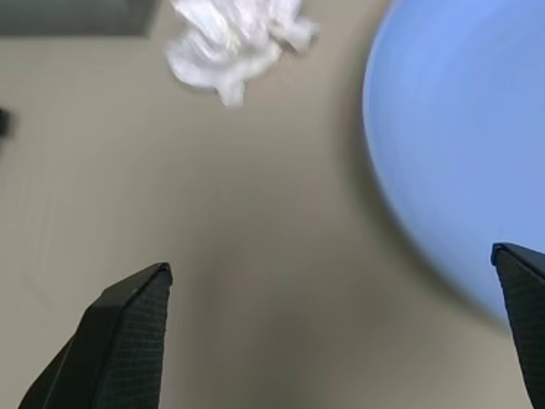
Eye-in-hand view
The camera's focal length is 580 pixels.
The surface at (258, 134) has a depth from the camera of 259 millimetres.
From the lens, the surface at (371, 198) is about 235 millimetres away.
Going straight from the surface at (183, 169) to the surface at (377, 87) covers 91 millimetres.
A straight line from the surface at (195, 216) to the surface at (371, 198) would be 74 millimetres long.
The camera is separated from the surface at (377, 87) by 228 millimetres.
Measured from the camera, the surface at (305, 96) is 263 millimetres away.
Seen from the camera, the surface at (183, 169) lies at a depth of 257 millimetres.
